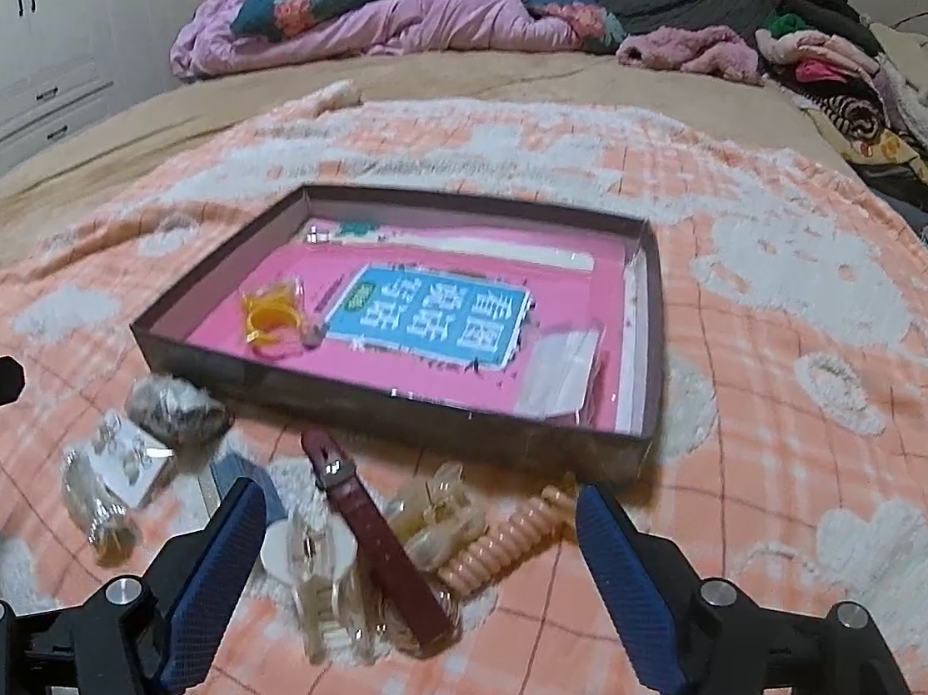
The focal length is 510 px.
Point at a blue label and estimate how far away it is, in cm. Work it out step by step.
Position in the image: (426, 315)
Edge pixels: (339, 294), (520, 332)
Size in the image = sqrt((520 - 339)^2 + (332 - 294)^2) = 185 px
Physical size: about 12.8 cm
Distance = focal length * physical size / size in the image = 510 * 12.8 / 185 = 35.3 cm
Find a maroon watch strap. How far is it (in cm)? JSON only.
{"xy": [381, 548], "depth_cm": 18.6}
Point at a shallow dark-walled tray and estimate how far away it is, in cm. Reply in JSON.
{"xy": [393, 407], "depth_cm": 23.8}
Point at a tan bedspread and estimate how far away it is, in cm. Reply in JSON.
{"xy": [468, 78], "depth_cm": 98.4}
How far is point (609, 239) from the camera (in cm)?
37.6
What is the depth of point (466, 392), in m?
0.282
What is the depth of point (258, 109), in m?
0.945
